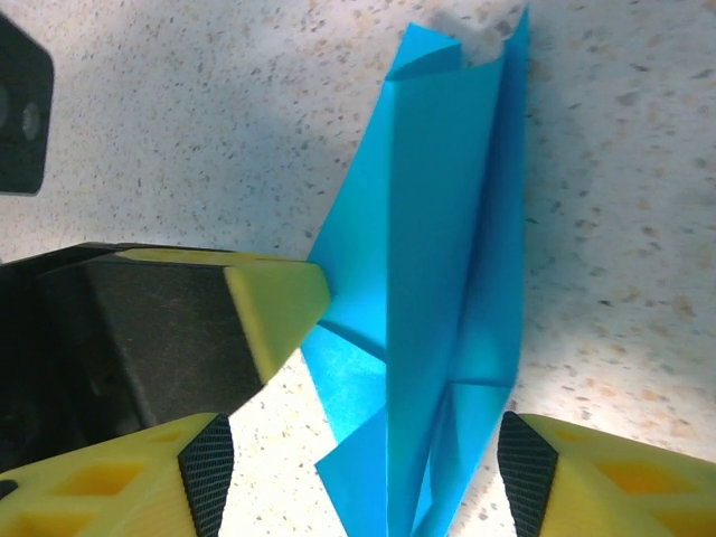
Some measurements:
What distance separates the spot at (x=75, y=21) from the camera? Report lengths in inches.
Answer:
approximately 11.9in
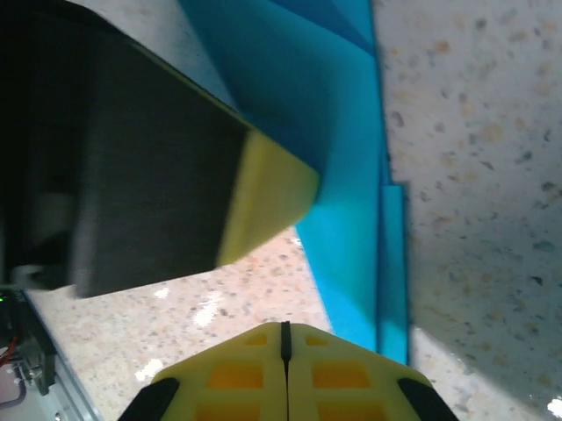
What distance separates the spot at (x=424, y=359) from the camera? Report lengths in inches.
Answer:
approximately 3.9in
